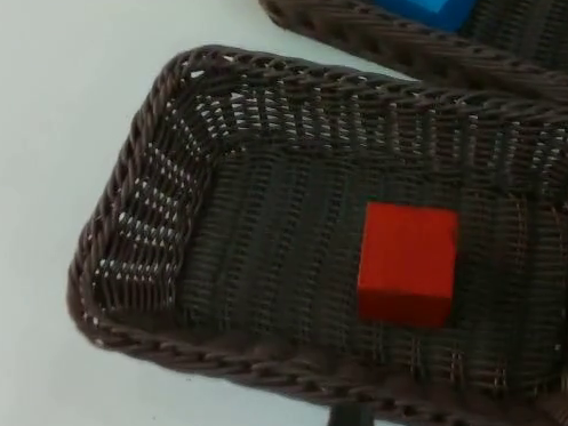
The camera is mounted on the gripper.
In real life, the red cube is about 6.8 centimetres long.
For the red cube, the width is 4.7 centimetres.
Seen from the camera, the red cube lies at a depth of 36.2 centimetres.
